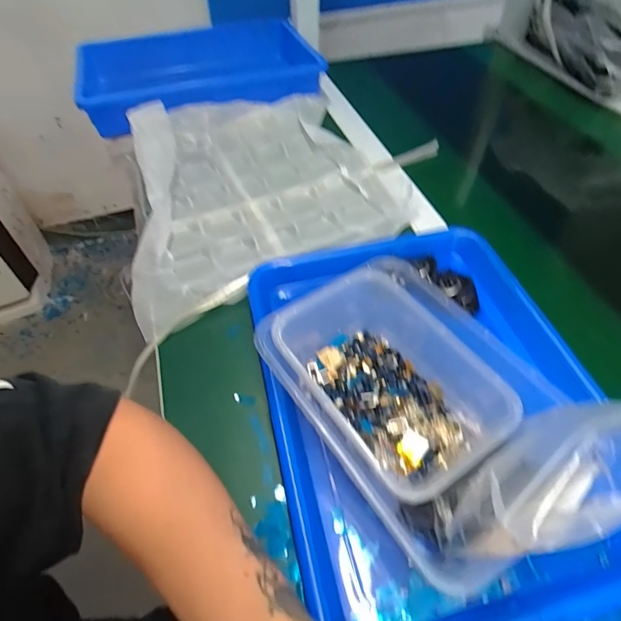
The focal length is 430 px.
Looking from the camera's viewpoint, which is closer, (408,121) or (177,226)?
(177,226)

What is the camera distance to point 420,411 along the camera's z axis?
13.34 inches

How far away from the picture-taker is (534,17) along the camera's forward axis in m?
0.803

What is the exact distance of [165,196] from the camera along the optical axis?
20.62 inches

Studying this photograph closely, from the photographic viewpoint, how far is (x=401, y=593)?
0.273 meters

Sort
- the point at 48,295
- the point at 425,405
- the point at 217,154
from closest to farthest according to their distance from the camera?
the point at 425,405 → the point at 217,154 → the point at 48,295

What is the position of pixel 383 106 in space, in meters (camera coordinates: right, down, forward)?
(0.144, -0.403, 0.847)

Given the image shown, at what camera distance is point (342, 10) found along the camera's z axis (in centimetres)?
124.5

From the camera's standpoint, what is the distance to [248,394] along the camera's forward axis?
370mm

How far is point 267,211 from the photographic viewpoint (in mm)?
531

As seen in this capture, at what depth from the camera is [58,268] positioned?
4.984 feet

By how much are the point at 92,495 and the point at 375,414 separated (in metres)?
0.203

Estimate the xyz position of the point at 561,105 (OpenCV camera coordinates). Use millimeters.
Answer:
(443, -361, 757)

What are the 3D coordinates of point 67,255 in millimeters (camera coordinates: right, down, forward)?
(-895, -204, 1582)

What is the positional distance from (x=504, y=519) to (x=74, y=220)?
5.596 feet

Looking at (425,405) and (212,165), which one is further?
(212,165)

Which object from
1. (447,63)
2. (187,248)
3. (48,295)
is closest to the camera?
(187,248)

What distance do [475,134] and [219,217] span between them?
0.731 metres

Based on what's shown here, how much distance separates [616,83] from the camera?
2.175 feet

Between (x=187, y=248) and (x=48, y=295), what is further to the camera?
(x=48, y=295)

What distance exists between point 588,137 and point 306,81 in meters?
0.478

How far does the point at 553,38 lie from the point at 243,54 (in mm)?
564

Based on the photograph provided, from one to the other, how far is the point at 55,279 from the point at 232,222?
1.265 m
